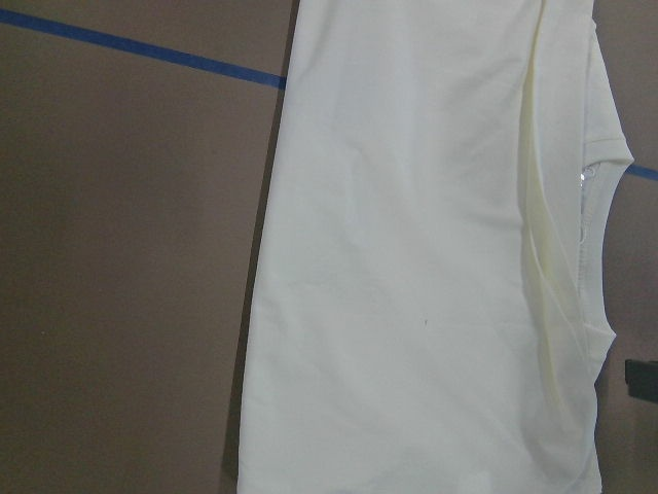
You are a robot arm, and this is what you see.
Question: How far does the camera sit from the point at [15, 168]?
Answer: approximately 13.1 in

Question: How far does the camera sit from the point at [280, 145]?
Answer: approximately 14.5 in

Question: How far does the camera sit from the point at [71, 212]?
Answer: approximately 13.3 in

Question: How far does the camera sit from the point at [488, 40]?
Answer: approximately 16.7 in

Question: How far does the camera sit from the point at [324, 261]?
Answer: approximately 14.6 in

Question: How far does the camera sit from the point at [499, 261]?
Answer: approximately 15.9 in

